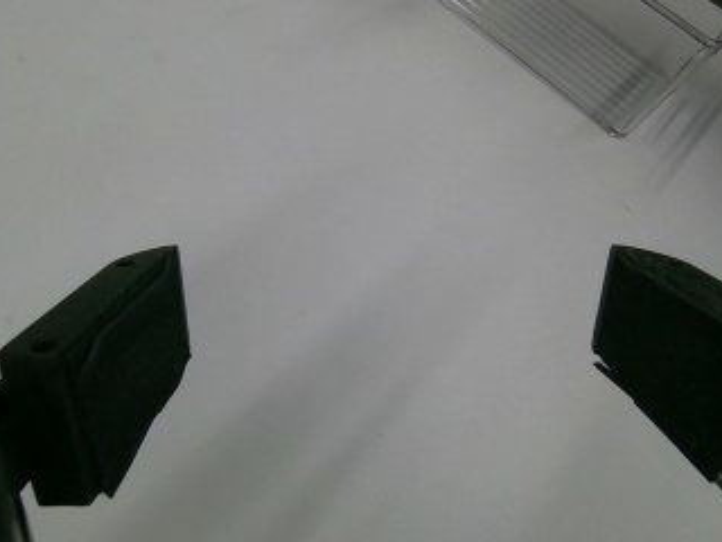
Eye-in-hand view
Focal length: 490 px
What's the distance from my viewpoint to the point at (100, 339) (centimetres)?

~6.9 cm

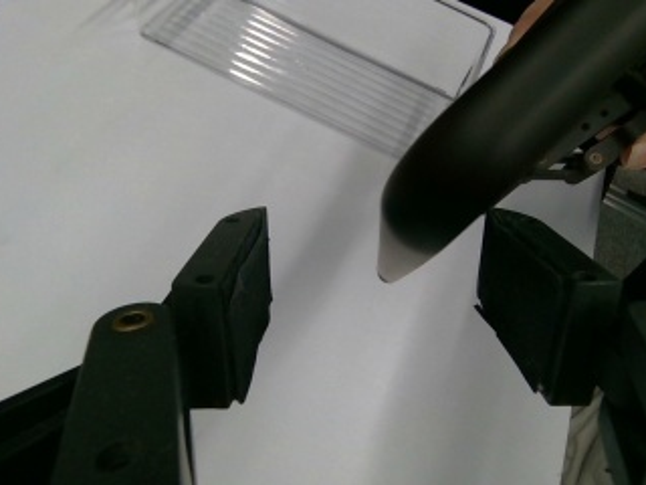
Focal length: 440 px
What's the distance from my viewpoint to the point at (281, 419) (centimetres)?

~24.1 cm

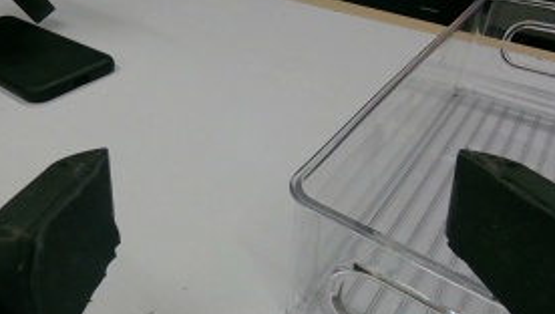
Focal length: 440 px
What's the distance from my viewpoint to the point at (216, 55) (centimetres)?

~37.5 cm

